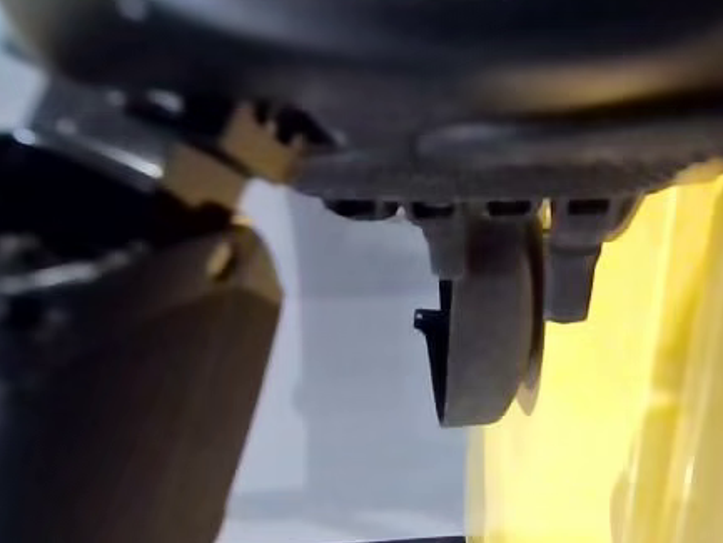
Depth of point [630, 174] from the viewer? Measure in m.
About 0.062 m

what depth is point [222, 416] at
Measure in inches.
About 2.5 in

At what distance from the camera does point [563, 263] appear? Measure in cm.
About 11.8 cm

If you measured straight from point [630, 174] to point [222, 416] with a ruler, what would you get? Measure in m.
About 0.059 m

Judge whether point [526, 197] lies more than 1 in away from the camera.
Yep

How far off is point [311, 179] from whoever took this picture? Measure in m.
About 0.067 m

